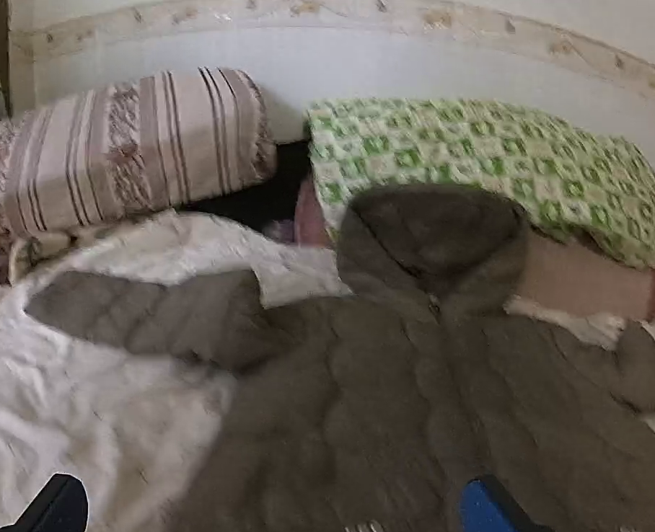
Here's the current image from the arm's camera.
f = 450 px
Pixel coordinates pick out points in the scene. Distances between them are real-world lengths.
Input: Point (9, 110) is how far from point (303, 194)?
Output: Looks like 35.4 in.
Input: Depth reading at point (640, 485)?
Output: Somewhere near 12.3 in.
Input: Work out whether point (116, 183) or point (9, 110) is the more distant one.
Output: Point (9, 110) is more distant.
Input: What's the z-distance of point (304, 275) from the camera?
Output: I'd estimate 29.3 in.
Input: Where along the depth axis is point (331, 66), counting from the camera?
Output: 37.7 in from the camera.
